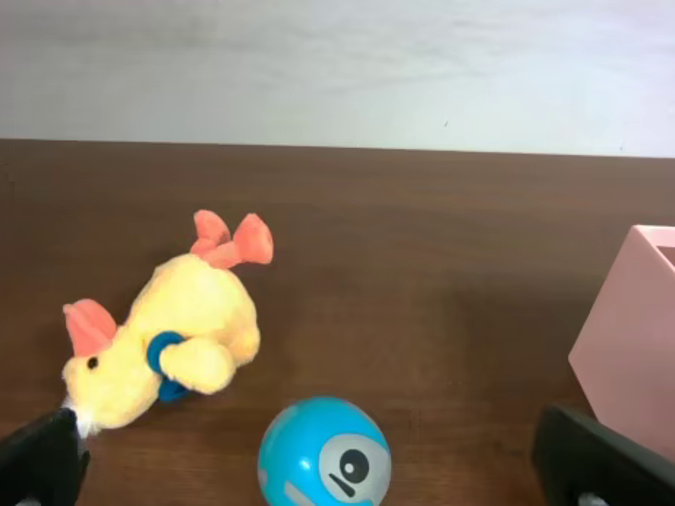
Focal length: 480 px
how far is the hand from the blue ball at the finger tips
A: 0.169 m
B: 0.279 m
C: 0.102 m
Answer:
C
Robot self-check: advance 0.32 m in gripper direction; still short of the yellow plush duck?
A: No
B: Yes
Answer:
A
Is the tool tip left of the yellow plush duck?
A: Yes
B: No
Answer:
B
